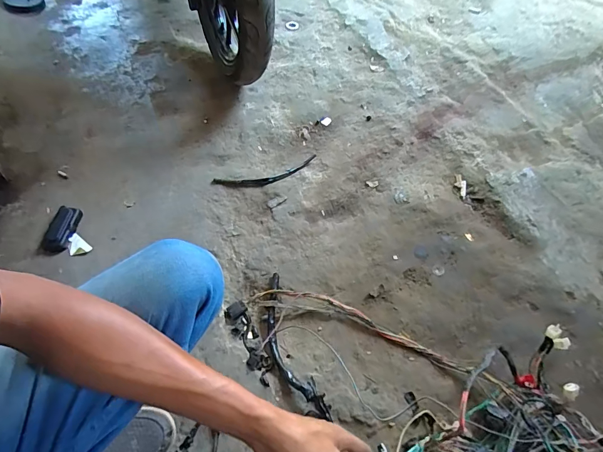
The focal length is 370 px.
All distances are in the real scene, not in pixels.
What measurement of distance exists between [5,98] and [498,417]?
1384 mm

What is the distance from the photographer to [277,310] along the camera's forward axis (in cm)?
76.5

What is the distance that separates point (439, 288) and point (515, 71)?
884mm

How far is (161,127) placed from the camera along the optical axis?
100.3cm

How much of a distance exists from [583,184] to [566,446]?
654 mm

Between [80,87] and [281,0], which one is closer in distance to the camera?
[80,87]

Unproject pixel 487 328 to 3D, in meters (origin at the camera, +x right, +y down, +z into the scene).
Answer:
(0.378, 0.210, 0.794)

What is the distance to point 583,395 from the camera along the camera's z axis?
0.74 metres

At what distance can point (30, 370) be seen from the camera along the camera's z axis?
0.37 meters

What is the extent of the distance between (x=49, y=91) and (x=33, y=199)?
39.4cm

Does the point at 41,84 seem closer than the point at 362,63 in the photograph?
Yes

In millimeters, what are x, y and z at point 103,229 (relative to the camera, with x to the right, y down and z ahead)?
(-446, 8, 807)

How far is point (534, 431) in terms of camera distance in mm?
668

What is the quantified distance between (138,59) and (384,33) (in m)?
0.82

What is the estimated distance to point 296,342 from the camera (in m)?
0.75

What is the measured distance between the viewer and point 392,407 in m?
0.69

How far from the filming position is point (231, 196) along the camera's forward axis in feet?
2.95

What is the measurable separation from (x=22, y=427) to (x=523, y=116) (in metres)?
1.35

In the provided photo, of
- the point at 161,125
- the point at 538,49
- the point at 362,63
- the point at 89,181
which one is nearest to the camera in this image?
the point at 89,181

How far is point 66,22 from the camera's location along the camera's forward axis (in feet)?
3.92

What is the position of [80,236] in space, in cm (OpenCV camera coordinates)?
(-48.6, 2.4, 78.6)

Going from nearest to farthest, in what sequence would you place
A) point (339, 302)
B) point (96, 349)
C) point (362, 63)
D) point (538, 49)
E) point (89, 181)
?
point (96, 349) < point (339, 302) < point (89, 181) < point (362, 63) < point (538, 49)

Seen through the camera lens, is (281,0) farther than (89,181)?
Yes
